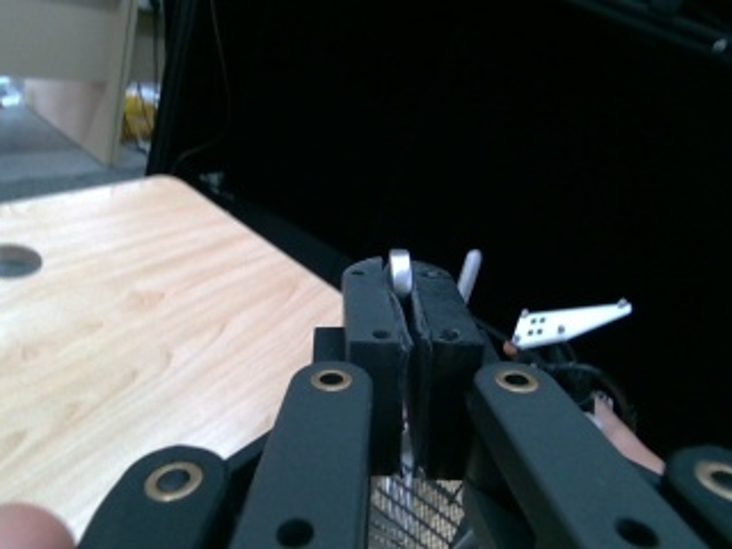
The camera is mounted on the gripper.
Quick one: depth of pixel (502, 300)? Estimated at 1.268 m.
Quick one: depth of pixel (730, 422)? Estimated at 1.098 m.
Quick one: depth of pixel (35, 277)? Estimated at 0.414 m.
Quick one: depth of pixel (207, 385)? Estimated at 0.390 m.
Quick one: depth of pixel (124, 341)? Estimated at 0.394 m.
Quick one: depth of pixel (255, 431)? Estimated at 0.373 m.
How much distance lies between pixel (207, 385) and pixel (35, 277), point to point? About 0.180 m.
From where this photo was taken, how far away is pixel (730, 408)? Roughly 1.090 m.
